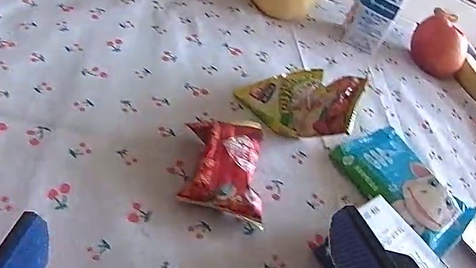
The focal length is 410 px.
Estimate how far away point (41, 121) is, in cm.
25.2
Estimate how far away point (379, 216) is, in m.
0.223
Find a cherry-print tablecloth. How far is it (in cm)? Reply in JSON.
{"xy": [86, 137], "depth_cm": 25.2}
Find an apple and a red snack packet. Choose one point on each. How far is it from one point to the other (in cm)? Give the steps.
Apple: at (440, 45), depth ≈ 43.1 cm
Red snack packet: at (221, 169), depth ≈ 23.4 cm
Offset across the image ≈ 31.0 cm
Depth offset = 43.1 - 23.4 = 19.7 cm
Distance = √(offset across the image² + depth offset²) = √(31.0² + 19.7²) = 36.7 cm
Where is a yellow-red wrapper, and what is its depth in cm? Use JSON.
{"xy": [301, 98], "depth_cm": 29.0}
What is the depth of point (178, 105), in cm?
29.6
